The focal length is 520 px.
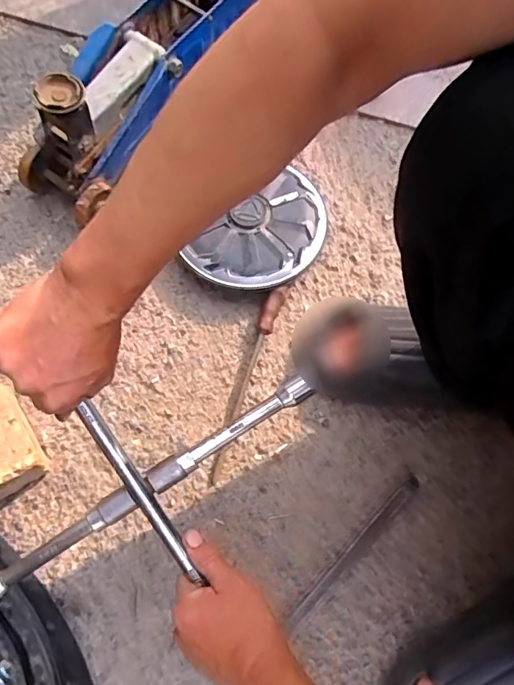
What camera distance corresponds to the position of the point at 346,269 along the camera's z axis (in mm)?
713

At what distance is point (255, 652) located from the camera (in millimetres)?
370

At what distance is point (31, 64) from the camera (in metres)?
0.796

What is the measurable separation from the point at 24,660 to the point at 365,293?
0.560m

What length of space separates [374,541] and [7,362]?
1.416 feet

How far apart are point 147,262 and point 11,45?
675 mm

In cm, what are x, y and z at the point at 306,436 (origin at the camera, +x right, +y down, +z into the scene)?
(6.1, 12.0, 62.3)

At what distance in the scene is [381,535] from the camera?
58.0 cm

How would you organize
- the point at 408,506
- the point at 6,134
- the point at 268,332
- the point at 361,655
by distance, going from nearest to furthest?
1. the point at 361,655
2. the point at 408,506
3. the point at 268,332
4. the point at 6,134

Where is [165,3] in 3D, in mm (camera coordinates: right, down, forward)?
(-122, -449, 726)

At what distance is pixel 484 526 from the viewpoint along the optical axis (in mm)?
585

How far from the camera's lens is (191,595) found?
41.4 cm

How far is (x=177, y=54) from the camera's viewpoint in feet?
2.213

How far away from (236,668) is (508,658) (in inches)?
10.97

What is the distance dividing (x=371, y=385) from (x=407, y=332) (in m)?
0.073

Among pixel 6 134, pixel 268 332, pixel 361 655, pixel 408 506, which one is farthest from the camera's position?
pixel 6 134

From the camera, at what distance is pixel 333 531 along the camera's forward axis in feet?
1.911

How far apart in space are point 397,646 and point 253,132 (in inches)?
20.72

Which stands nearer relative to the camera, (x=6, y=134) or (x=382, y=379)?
(x=382, y=379)

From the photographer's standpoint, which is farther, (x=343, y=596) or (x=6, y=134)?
(x=6, y=134)

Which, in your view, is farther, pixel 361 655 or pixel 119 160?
pixel 119 160

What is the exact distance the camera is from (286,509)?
59.2 cm

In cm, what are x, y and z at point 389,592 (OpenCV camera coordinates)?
(14.9, 28.4, 56.0)
